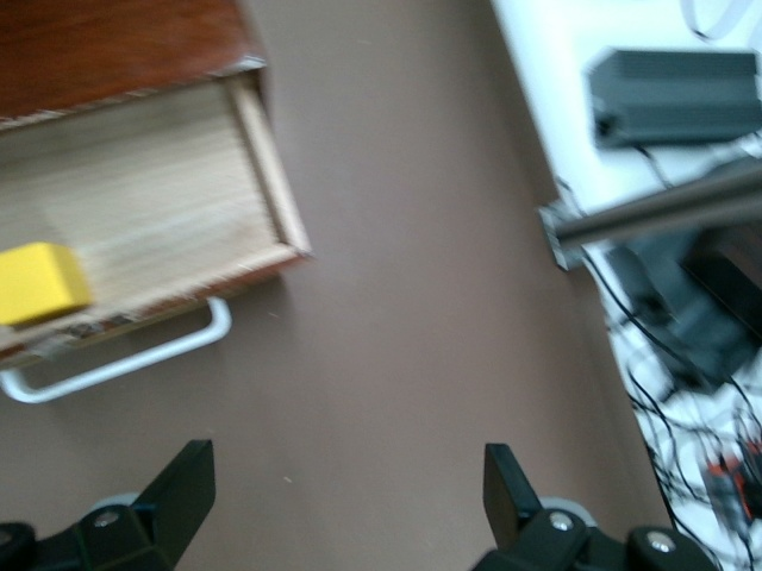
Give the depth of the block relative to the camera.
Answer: The block appears at a camera distance of 12.8 in.
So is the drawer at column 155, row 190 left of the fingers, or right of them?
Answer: To center on the drawer, the arm must translate left.
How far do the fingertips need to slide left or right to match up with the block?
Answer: To line the gripper up with the block, it needs to move 9.1 in to the left.
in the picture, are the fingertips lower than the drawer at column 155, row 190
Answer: Yes.
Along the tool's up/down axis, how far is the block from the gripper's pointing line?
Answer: To bring the jaws onto the block vertically in the wrist view, the gripper should travel 1.7 in up.
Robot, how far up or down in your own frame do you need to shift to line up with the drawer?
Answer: The up/down move of the end effector in its own frame that lines it up with the drawer is 4.5 in up.
